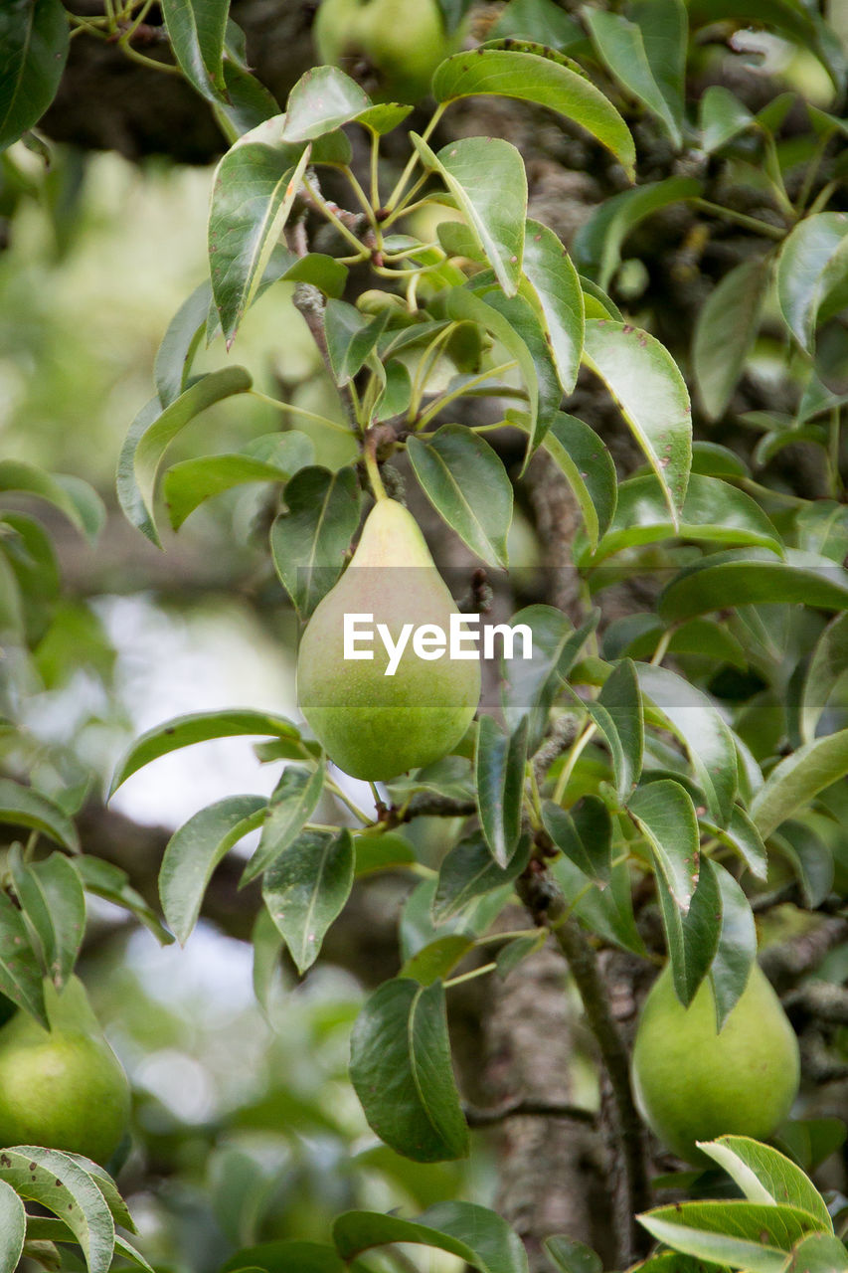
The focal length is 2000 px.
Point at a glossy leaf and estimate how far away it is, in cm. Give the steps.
Pixel: (538, 88)
Endpoints: (448, 58), (629, 131)
Size in the image = sqrt((629 - 448)^2 + (131 - 58)^2) = 195 px
True size ≈ 6.7 cm
Distance from the camera = focal length * true size / size in the image = 2000 * 6.7 / 195 = 68.7 cm
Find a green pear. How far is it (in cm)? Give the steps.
Pixel: (362, 685)
Endpoints: (385, 777), (387, 499)
Size in the image = sqrt((387 - 385)^2 + (777 - 499)^2) = 278 px
True size ≈ 9.5 cm
Distance from the camera = focal length * true size / size in the image = 2000 * 9.5 / 278 = 68.3 cm
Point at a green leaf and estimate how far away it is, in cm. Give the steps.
Pixel: (248, 223)
Endpoints: (227, 345), (267, 146)
Size in the image = sqrt((267 - 227)^2 + (345 - 146)^2) = 203 px
True size ≈ 6.5 cm
Distance from the camera = focal length * true size / size in the image = 2000 * 6.5 / 203 = 64.0 cm
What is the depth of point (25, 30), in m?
0.787
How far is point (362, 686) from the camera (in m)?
0.669
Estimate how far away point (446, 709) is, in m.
0.681
